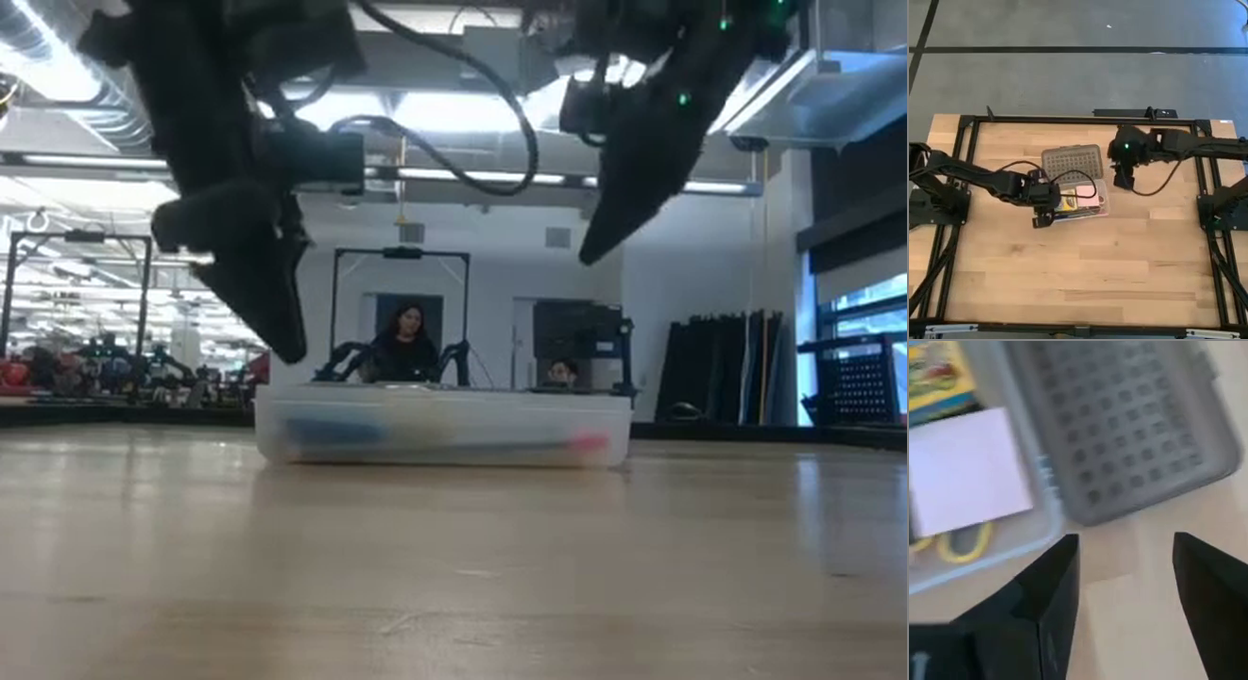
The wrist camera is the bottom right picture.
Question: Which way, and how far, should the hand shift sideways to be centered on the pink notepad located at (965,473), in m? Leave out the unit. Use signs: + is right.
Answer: -0.105

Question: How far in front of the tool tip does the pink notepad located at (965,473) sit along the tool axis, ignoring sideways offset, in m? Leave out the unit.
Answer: 0.134

